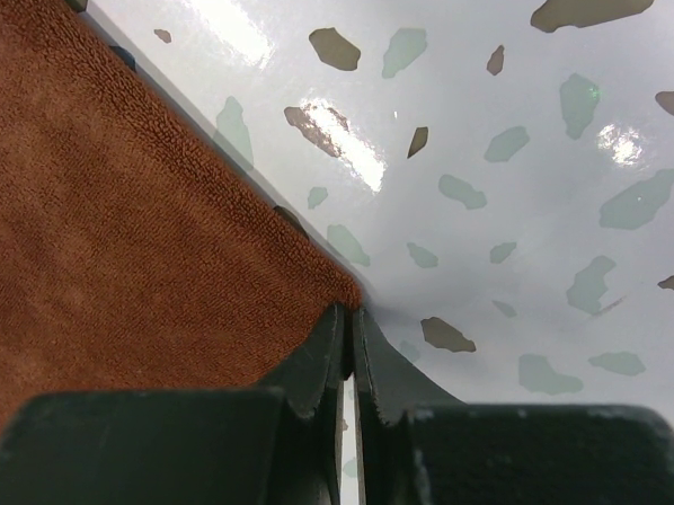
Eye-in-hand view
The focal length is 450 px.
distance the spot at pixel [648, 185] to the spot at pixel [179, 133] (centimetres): 12.9
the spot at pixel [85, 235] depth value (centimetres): 16.2
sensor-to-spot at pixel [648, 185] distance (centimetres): 10.7
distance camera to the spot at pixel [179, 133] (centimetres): 13.4
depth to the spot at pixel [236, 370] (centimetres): 17.3
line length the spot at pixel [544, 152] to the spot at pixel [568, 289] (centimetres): 4.1
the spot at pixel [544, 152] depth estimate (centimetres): 11.1
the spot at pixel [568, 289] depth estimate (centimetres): 12.5
